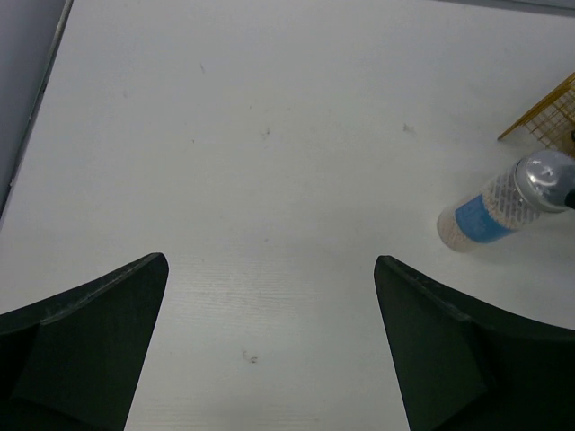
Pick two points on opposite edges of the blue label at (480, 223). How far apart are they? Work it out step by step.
Real span ≈ 4.7 cm
Edge pixels: (463, 205), (495, 239)
Span in the image = sqrt((495 - 463)^2 + (239 - 205)^2) = 47 px
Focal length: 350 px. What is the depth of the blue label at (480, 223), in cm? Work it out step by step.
Distance = focal length * real span / span in the image = 350 * 4.7 / 47 = 35.0 cm
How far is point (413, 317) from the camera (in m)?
0.106
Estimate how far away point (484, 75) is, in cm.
52.2
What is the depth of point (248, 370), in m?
0.357
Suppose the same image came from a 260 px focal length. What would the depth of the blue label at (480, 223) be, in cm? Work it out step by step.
Distance = focal length * real span / span in the image = 260 * 4.7 / 47 = 26.0 cm
